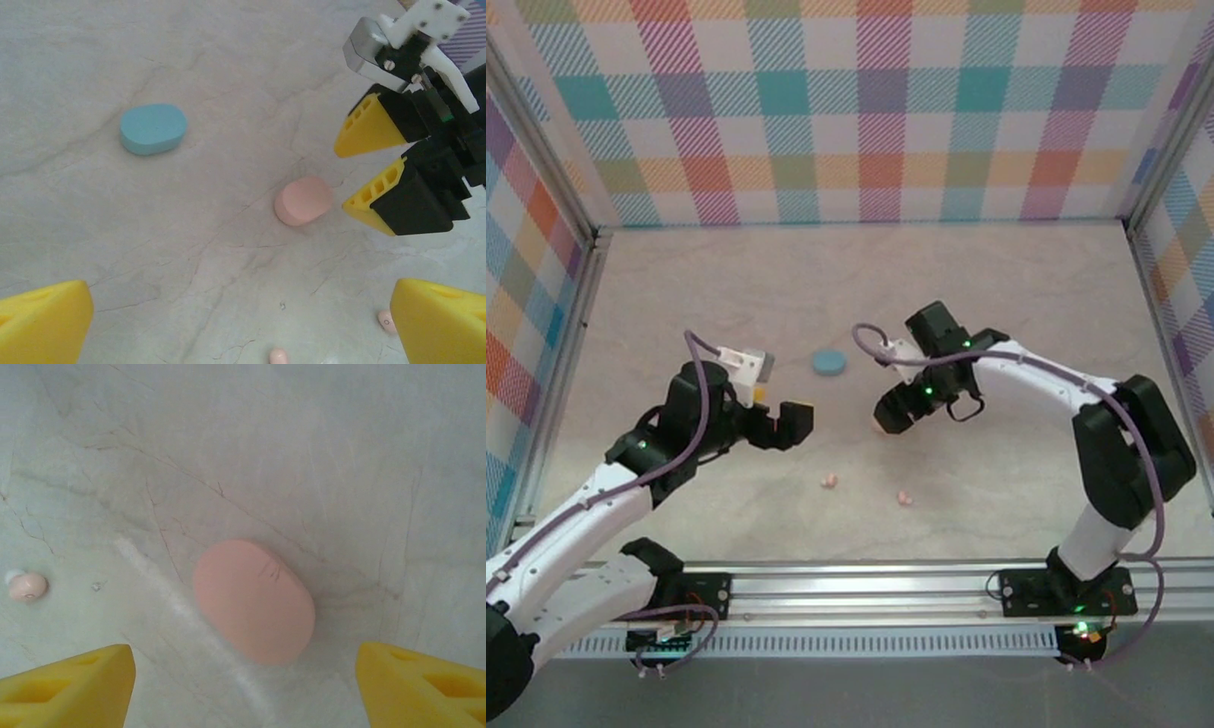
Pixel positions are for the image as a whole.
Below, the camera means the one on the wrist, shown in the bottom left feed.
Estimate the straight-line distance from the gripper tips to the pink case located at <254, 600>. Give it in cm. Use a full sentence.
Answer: The gap from the gripper tips to the pink case located at <254, 600> is around 3.6 cm.
